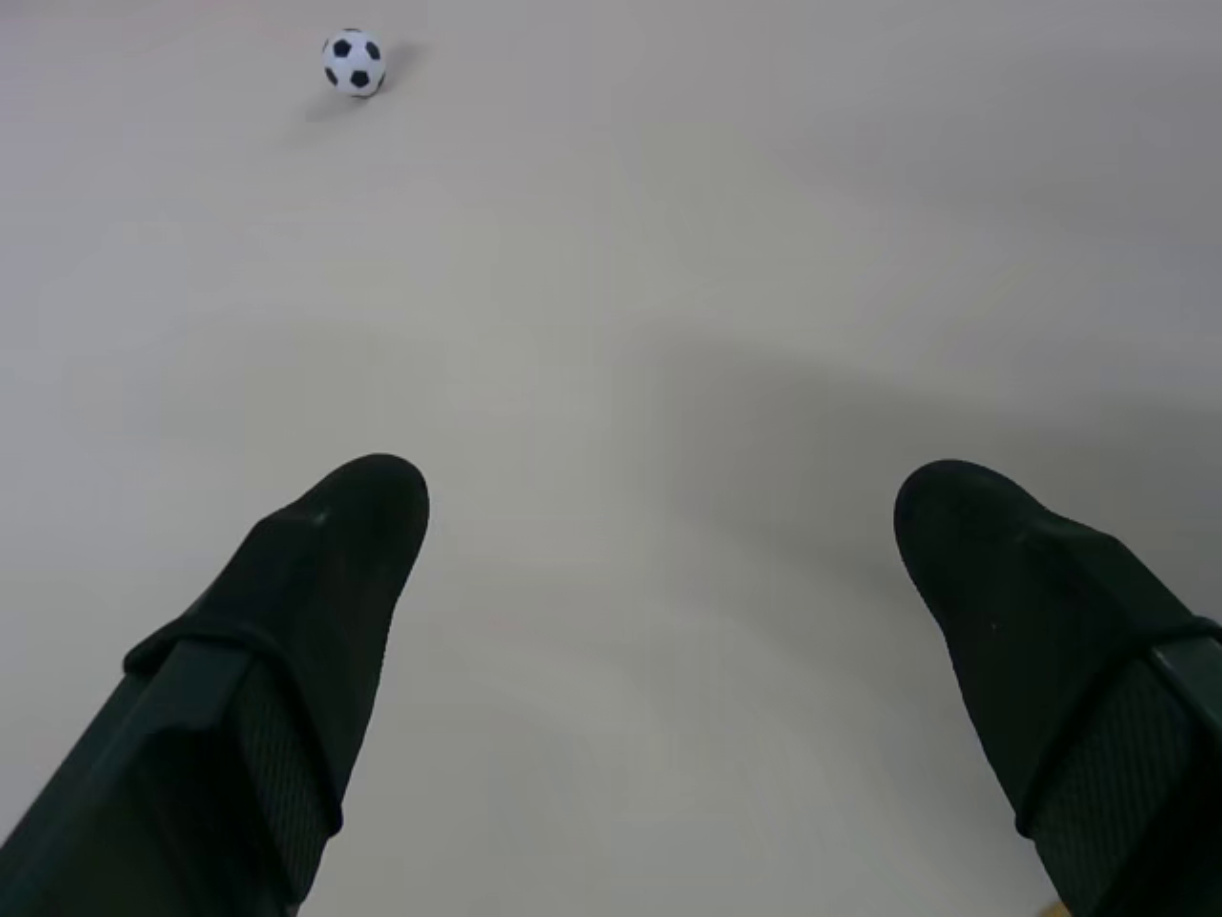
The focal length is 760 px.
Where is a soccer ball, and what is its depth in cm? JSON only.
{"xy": [354, 65], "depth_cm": 29.5}
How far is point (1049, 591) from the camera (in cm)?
7.1
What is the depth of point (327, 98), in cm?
30.0
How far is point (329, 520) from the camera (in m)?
0.078
